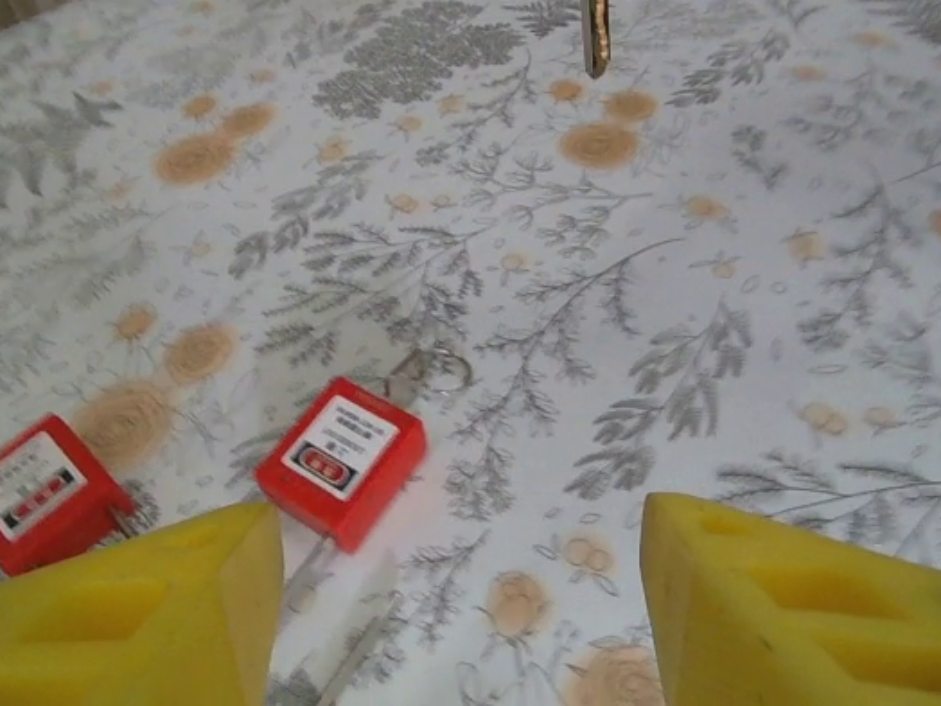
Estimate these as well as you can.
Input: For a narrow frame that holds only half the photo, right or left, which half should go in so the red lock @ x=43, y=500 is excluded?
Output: Right
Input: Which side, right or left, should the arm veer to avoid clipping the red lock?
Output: Right
